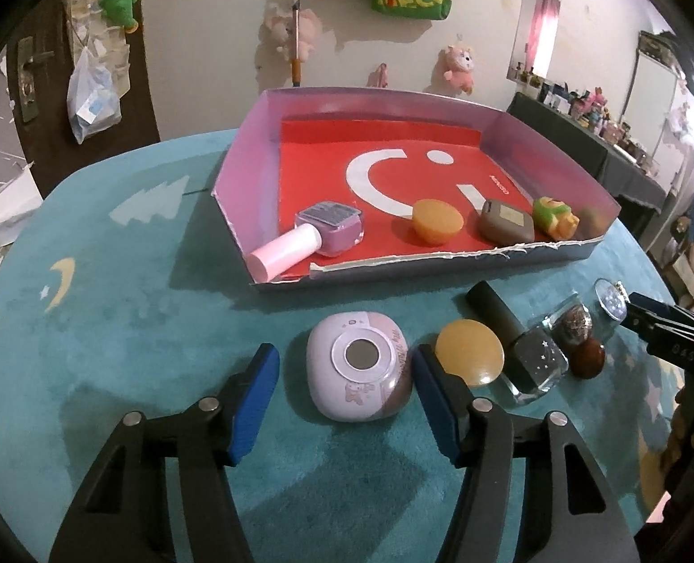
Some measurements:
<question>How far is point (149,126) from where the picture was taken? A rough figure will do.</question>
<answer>Somewhere near 0.86 metres.</answer>
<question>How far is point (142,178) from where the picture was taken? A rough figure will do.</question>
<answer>Somewhere near 0.24 metres.</answer>
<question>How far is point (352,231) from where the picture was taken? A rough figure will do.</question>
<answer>Somewhere near 0.16 metres.</answer>
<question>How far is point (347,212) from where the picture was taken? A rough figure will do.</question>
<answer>Somewhere near 0.16 metres.</answer>
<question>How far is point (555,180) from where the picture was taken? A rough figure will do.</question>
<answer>Somewhere near 0.23 metres.</answer>
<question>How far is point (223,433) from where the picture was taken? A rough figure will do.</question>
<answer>Somewhere near 0.06 metres.</answer>
